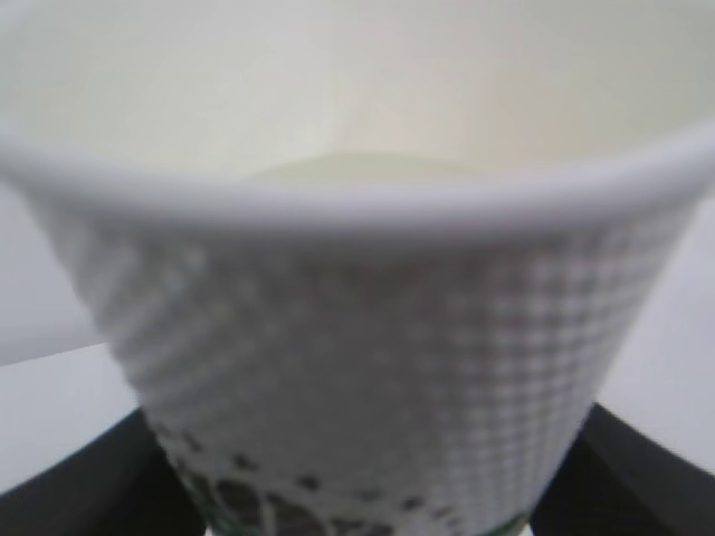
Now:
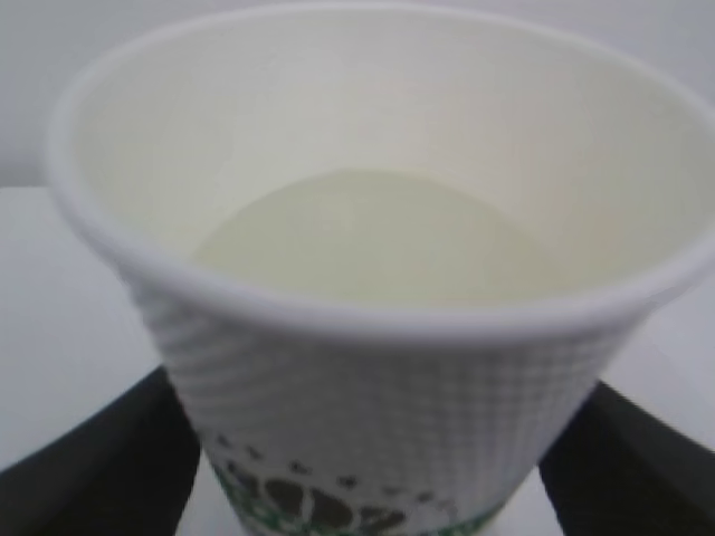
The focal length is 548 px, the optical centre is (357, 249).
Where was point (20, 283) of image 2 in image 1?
out of view
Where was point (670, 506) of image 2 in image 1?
on the gripper
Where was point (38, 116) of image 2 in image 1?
out of view
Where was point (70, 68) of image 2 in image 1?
out of view
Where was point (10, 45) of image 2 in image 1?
out of view
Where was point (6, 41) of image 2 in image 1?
out of view
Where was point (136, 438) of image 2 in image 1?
on the gripper
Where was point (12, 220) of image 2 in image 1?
out of view
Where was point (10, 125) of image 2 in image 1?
out of view
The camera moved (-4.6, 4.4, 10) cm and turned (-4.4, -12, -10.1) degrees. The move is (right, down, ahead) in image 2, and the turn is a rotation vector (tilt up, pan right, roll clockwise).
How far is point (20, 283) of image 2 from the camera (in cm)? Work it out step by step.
Match in image 1: out of view, so can't triangulate
Estimated depth ≈ 21.0 cm
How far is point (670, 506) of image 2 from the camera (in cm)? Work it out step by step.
Match in image 1: it moves with the camera, so can't triangulate
Estimated depth ≈ 6.7 cm
